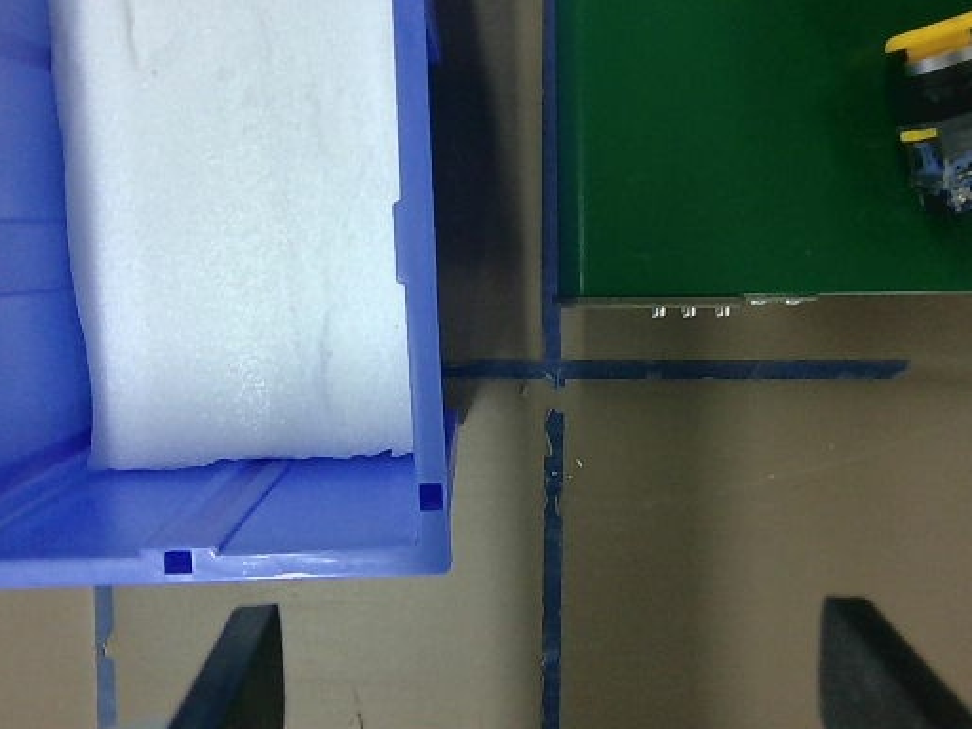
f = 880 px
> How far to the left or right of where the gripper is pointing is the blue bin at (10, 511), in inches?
8.2 in to the left.
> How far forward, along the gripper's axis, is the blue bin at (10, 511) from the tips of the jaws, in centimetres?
20.3 cm.
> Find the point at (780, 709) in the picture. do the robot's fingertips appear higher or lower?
Higher.
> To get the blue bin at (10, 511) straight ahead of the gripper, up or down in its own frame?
Down.
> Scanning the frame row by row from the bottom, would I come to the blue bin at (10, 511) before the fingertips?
No.
